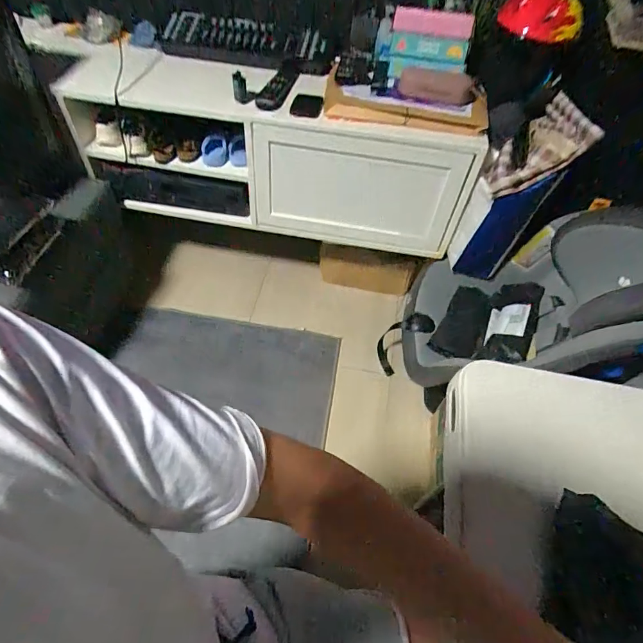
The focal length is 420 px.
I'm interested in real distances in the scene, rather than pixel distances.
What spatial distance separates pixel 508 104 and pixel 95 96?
3.304ft

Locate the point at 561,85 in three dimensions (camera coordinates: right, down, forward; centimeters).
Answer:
(60.2, -59.2, 110.4)

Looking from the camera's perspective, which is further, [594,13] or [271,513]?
[594,13]

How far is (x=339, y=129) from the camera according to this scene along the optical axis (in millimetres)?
1039

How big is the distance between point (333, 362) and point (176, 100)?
820mm

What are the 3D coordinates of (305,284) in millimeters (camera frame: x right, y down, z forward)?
(-66, -141, 1643)

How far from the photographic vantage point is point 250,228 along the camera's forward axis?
4.273 ft

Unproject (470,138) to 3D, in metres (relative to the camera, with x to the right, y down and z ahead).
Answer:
(0.356, -0.435, 1.035)

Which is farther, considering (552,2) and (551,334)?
(551,334)

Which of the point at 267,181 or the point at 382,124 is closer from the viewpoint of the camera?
the point at 382,124

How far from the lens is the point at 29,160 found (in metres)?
1.230

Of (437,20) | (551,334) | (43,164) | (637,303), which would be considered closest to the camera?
(637,303)

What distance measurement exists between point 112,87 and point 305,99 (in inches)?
19.19

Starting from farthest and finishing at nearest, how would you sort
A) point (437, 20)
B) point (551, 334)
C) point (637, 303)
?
point (551, 334) → point (437, 20) → point (637, 303)

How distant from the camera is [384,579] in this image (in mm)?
348

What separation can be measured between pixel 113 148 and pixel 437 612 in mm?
1277

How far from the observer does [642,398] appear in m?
0.482

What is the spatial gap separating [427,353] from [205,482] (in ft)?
3.135

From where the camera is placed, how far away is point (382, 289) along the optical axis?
1.533 meters

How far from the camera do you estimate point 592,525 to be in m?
0.381

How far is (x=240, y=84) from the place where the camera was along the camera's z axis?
1049 mm

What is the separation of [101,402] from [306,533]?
0.201 meters

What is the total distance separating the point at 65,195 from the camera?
4.196ft
